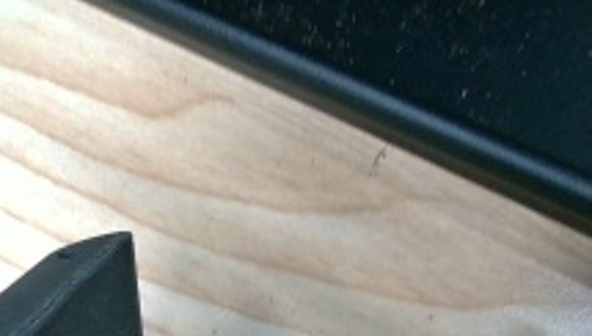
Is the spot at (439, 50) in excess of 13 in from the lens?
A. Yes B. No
B
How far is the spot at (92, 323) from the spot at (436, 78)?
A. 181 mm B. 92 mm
B
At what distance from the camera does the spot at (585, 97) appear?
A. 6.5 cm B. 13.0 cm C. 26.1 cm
B
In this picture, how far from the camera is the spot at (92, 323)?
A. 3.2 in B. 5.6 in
A
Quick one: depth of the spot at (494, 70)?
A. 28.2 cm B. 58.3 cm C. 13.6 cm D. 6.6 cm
C
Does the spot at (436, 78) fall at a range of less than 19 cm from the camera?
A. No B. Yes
B
